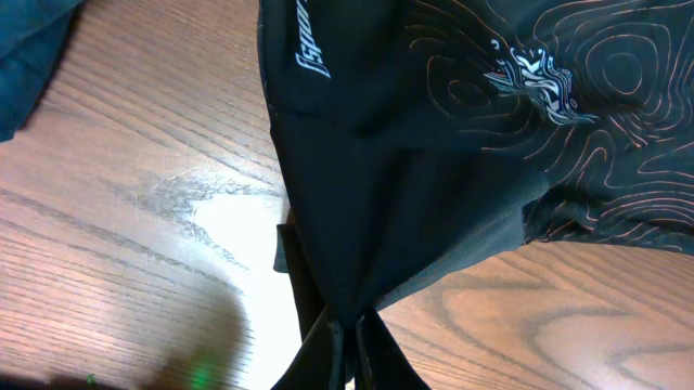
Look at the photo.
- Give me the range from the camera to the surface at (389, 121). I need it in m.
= 0.239
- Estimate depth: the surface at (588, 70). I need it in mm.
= 247
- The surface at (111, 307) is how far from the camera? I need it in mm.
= 251
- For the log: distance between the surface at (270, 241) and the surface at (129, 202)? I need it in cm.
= 9.7
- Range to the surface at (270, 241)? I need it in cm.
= 25.3
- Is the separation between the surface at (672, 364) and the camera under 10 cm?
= no
